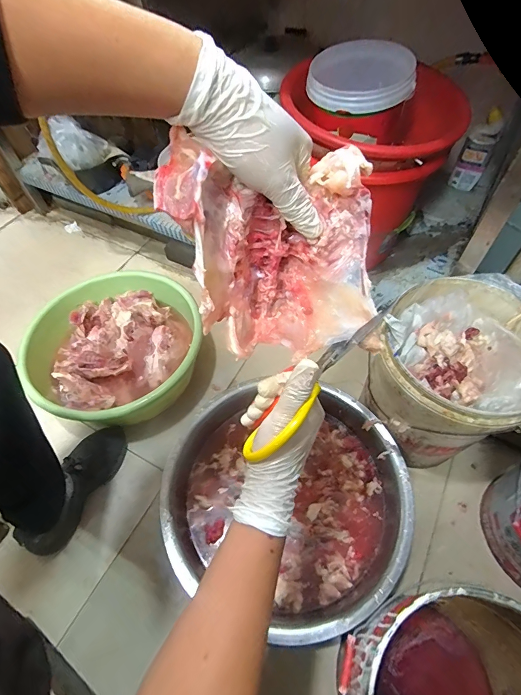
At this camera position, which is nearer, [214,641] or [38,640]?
[214,641]

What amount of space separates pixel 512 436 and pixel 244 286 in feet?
2.719

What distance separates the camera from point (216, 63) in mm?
228

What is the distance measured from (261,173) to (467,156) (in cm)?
118.3

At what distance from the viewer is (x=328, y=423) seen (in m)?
0.834

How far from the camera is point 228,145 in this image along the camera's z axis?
25.8 centimetres

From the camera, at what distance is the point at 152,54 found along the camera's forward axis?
0.215 m

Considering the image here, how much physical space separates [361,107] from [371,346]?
22.06 inches

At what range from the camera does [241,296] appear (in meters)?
0.330

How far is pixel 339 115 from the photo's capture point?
26.95 inches

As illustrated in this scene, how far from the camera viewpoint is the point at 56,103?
0.760 ft

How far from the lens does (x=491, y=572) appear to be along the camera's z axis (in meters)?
0.722

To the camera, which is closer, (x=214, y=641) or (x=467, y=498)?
(x=214, y=641)

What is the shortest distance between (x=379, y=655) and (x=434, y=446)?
1.323 feet

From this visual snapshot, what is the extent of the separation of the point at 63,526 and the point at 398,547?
26.69 inches

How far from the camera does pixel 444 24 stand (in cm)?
120.5

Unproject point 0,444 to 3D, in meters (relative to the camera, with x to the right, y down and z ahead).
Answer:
(-0.410, 0.153, 0.565)

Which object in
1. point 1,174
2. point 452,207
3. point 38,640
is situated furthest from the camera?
point 1,174

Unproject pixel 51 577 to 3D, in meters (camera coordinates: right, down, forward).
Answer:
(-0.447, 0.491, 0.766)

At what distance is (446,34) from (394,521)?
155.0 centimetres

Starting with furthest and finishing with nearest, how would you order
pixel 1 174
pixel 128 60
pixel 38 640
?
pixel 1 174
pixel 38 640
pixel 128 60

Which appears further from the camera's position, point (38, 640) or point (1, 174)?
point (1, 174)

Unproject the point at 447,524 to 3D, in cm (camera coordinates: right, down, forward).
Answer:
(40.6, 38.3, 77.7)
